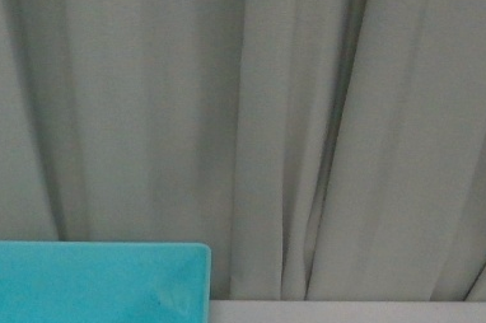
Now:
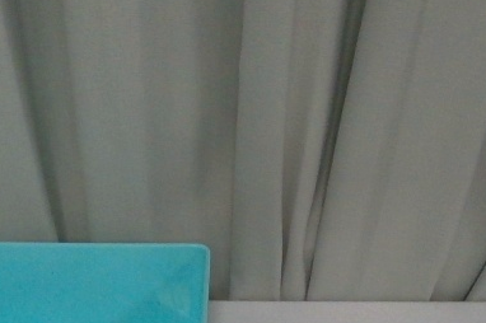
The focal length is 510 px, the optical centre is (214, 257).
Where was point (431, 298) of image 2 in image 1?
[431, 298]
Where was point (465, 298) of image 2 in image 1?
[464, 298]
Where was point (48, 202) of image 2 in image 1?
[49, 201]
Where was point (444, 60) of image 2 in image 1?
[445, 60]
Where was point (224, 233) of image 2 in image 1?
[225, 232]
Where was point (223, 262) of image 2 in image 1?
[223, 262]
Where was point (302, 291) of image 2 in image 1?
[302, 291]
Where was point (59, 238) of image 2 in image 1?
[59, 237]
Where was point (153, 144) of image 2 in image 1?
[154, 143]
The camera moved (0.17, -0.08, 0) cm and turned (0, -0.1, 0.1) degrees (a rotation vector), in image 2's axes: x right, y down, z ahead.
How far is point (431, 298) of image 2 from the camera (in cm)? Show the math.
Match in image 1: (431, 298)
Lens distortion: small
With the camera's turn undone = (431, 298) rotated by (0, 0.1, -0.1) degrees = (432, 298)
Shift in x = 432 - 431 = 1 px, too small to triangulate
Estimated depth ~ 55.5 cm
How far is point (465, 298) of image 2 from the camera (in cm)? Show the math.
Match in image 1: (464, 298)
Lens distortion: small
With the camera's turn undone = (464, 298) rotated by (0, 0.1, -0.1) degrees = (465, 298)
Shift in x = 465 - 465 = 0 px, too small to triangulate
Estimated depth ~ 55.7 cm
